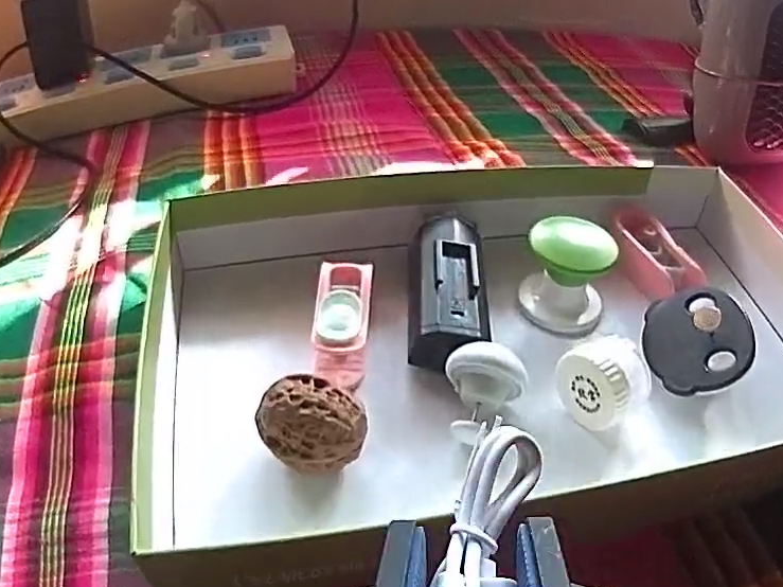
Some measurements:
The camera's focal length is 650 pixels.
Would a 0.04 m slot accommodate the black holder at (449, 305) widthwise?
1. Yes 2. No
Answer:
1
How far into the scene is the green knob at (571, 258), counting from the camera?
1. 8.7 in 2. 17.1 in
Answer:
1
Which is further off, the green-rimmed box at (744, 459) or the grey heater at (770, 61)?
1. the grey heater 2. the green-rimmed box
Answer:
1
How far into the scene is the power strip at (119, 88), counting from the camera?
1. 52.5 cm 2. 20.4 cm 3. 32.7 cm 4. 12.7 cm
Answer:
3
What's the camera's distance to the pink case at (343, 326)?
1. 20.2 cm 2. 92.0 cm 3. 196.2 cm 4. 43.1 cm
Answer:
1
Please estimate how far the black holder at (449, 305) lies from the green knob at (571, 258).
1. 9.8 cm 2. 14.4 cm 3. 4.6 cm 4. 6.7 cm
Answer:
3
